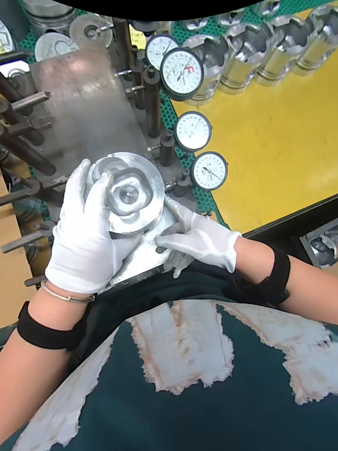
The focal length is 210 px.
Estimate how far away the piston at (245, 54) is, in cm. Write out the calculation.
Edges: (249, 23), (239, 93)
Actual size: about 16.7 cm
Size in the image = sqrt((249 - 239)^2 + (93 - 23)^2) = 71 px
Distance from the camera = focal length * actual size / size in the image = 210 * 16.7 / 71 = 49.4 cm
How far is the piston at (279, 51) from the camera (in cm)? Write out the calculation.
Edges: (292, 15), (270, 86)
Actual size: about 18.1 cm
Size in the image = sqrt((292 - 270)^2 + (86 - 15)^2) = 74 px
Distance from the camera = focal length * actual size / size in the image = 210 * 18.1 / 74 = 51.4 cm
